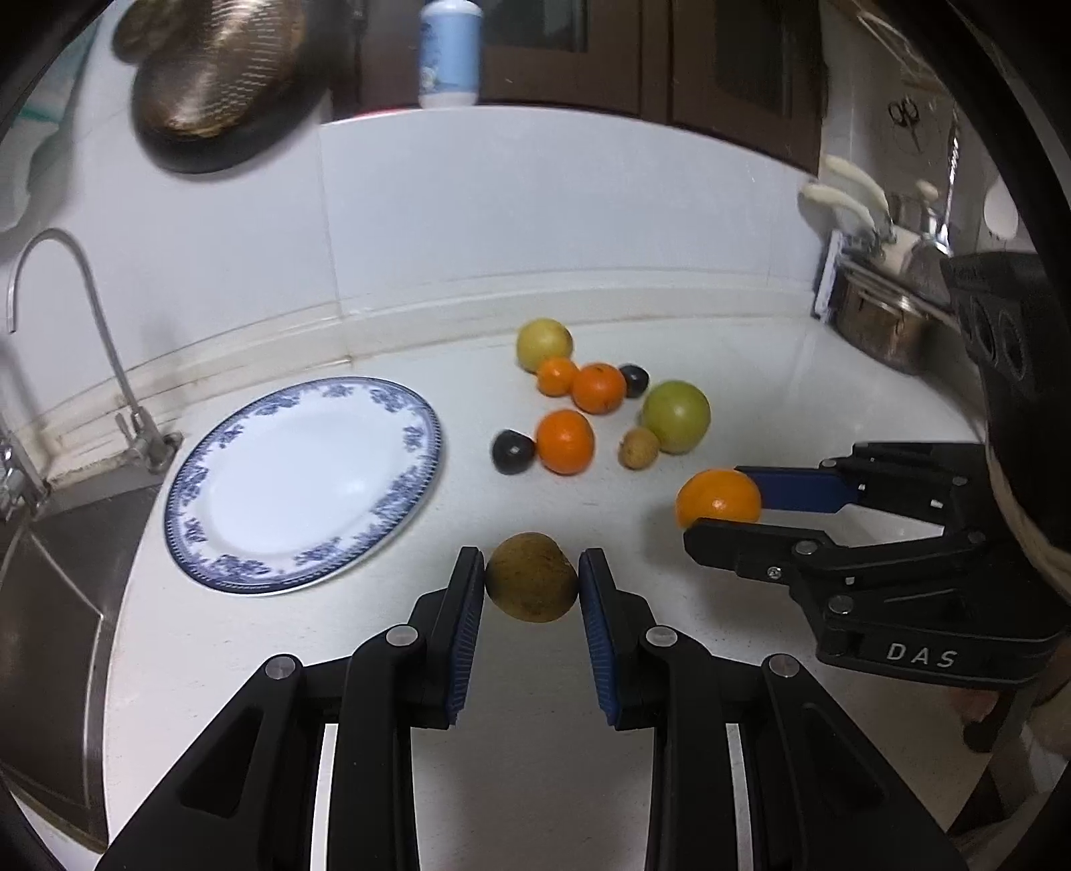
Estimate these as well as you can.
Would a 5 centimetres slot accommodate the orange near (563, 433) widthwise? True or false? True
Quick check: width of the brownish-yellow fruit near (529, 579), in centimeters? 2.5 centimetres
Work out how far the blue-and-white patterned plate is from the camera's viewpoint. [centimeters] 25.5 centimetres
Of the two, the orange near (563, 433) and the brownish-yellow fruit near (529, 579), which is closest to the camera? The brownish-yellow fruit
